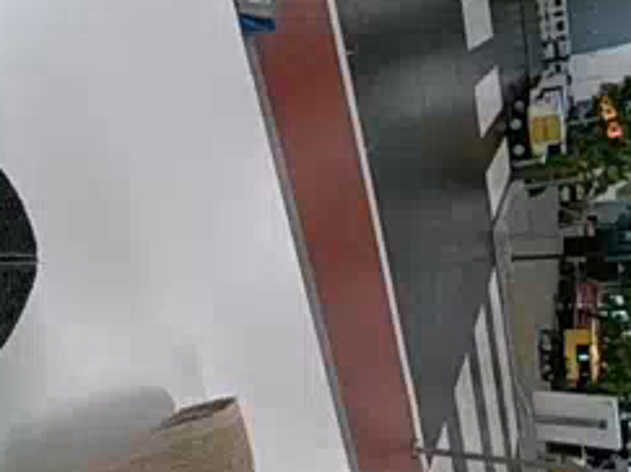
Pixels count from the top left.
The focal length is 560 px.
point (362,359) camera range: 9.4 ft
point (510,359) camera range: 23.1 ft
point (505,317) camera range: 22.8 ft
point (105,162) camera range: 1.1 ft
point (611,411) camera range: 24.2 ft
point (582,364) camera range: 29.5 ft
